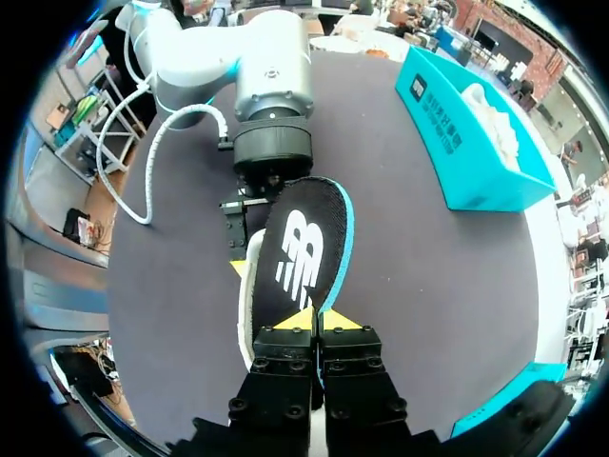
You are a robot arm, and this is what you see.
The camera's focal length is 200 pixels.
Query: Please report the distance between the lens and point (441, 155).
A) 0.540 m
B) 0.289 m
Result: B) 0.289 m
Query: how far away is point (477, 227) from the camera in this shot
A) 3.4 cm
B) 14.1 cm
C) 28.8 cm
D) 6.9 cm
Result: C) 28.8 cm
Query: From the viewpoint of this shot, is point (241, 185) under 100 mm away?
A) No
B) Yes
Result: A) No
